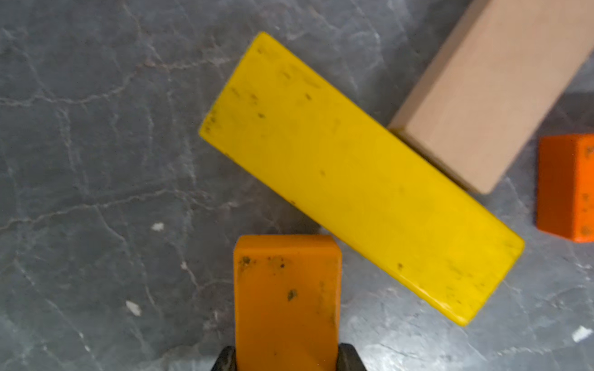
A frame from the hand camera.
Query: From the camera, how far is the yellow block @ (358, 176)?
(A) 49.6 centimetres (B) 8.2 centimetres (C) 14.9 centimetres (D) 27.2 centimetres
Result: B
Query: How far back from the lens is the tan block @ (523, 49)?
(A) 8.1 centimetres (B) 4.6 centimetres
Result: A
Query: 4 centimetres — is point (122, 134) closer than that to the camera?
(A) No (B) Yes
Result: A
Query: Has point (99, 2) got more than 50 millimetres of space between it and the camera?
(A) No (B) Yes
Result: B
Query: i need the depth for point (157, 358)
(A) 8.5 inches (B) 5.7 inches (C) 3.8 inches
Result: C
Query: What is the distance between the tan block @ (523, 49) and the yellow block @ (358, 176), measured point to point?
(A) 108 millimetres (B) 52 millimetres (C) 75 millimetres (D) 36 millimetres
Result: B
